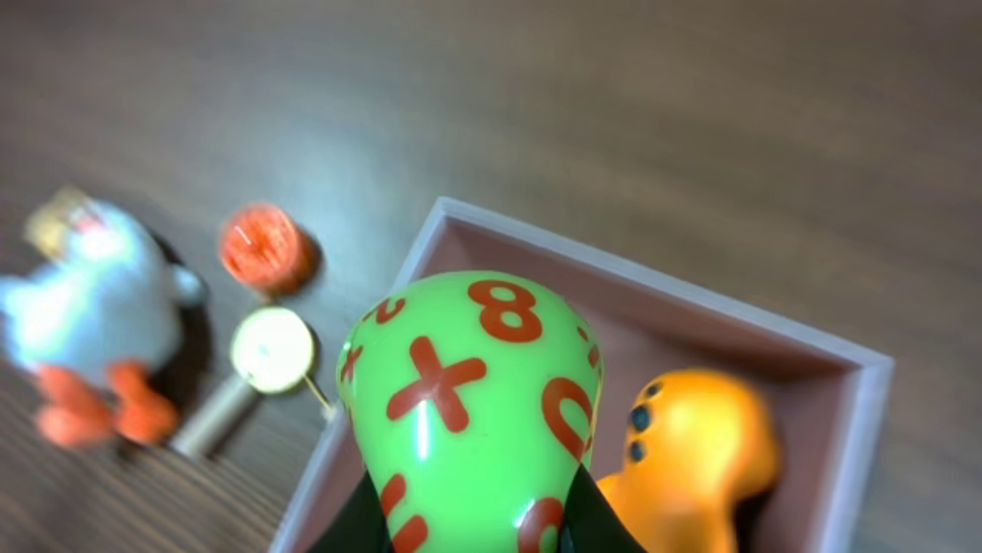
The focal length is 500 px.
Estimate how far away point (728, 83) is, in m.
0.338
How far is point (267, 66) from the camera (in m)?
0.397
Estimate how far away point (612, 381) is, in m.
0.287
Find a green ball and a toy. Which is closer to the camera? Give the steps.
Green ball: pixel (471, 363), depth ≈ 7.4 cm
Toy: pixel (700, 452), depth ≈ 21.5 cm
Compare the depths: 7.4 < 21.5
Answer: green ball
